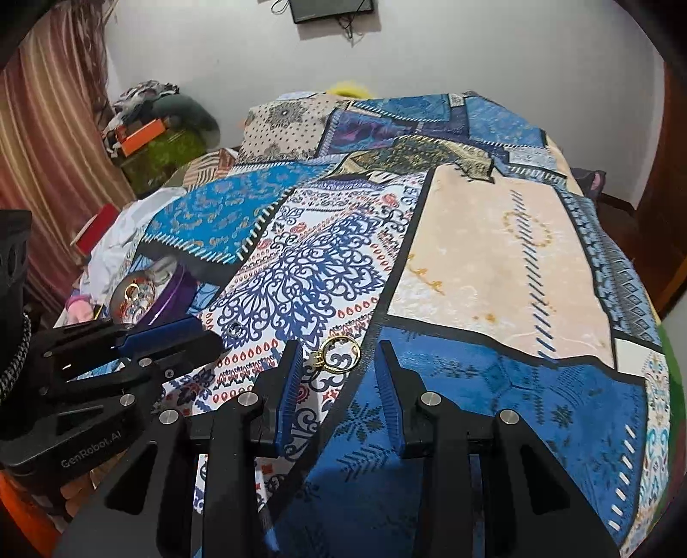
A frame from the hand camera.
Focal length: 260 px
Report the depth value at point (247,395). Answer in centimeters. Just the number.
7.6
What distance separates point (247,395) from point (320,313), in centimeters? Just the number.
7.6
Along the viewing direction, how far away is point (226,250), in centimeters? Just the number.
27.1
